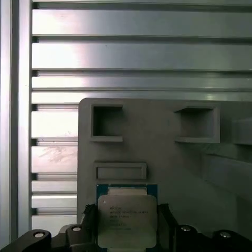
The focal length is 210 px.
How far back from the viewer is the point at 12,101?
0.231m

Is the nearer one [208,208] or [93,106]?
[93,106]

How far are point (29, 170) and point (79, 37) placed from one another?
0.165m

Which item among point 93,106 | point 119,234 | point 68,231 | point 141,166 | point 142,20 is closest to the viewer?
point 68,231

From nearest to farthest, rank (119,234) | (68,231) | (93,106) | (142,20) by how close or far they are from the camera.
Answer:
(68,231)
(119,234)
(93,106)
(142,20)

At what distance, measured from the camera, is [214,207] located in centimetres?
24.2

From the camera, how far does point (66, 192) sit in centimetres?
23.4

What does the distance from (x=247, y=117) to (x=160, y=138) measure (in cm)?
10.5

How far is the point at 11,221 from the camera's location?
0.743 feet

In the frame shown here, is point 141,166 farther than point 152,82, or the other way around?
point 152,82

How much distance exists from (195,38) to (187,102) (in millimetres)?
78

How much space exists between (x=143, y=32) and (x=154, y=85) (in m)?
0.063

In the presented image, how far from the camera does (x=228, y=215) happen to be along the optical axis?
0.243 meters

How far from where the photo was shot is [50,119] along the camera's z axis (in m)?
0.235

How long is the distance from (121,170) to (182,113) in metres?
0.094

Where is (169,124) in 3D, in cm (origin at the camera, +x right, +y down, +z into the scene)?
(4.9, -0.1, 23.9)

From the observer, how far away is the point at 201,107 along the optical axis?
20.6 cm

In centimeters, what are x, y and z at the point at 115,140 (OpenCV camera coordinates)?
(-1.0, 1.4, 19.6)

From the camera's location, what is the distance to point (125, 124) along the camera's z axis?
9.29 inches

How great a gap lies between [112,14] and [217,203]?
0.251 m

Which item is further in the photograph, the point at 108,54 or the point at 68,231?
the point at 108,54

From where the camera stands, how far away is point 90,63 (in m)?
0.240

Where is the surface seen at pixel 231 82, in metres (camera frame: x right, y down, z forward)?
(0.126, -0.052, 0.255)
